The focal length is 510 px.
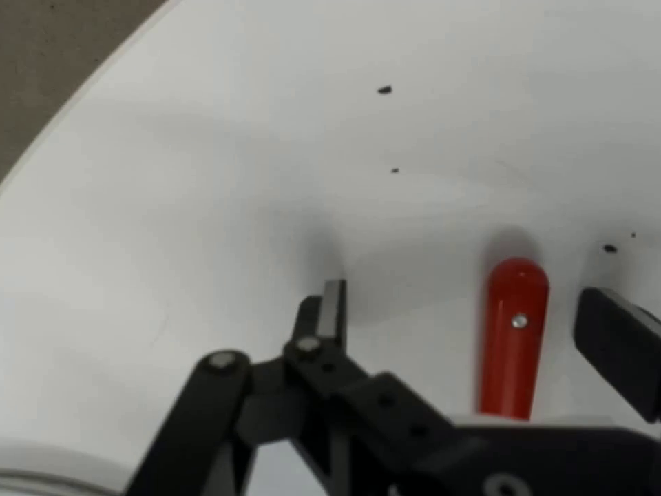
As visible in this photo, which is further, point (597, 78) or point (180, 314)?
point (180, 314)

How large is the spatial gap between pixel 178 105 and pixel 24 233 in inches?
2.65

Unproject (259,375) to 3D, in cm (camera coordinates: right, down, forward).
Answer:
(-1.6, 2.9, 11.5)

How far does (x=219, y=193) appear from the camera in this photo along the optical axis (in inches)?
6.21

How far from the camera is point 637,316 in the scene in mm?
133

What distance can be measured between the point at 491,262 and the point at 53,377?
15.5cm

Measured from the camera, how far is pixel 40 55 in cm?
90.4

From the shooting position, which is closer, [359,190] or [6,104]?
[359,190]

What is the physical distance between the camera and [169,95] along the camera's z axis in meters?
0.151

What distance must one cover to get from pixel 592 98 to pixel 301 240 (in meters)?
0.094

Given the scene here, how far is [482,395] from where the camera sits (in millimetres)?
159

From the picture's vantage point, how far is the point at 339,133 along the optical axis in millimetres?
148

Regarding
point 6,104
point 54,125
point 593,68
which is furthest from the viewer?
point 6,104

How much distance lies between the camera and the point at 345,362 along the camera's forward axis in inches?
4.47

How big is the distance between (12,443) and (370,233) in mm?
155

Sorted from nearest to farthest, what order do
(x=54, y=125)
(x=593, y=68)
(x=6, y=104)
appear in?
(x=593, y=68) < (x=54, y=125) < (x=6, y=104)

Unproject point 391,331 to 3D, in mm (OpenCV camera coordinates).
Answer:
(20, 27, 163)

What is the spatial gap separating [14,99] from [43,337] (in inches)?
36.45

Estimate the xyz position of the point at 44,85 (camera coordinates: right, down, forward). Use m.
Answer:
(-0.495, -0.283, 0.918)

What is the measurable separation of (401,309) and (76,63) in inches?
36.65

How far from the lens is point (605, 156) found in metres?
0.139

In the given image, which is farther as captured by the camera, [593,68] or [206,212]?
[206,212]

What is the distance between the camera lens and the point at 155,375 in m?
0.179
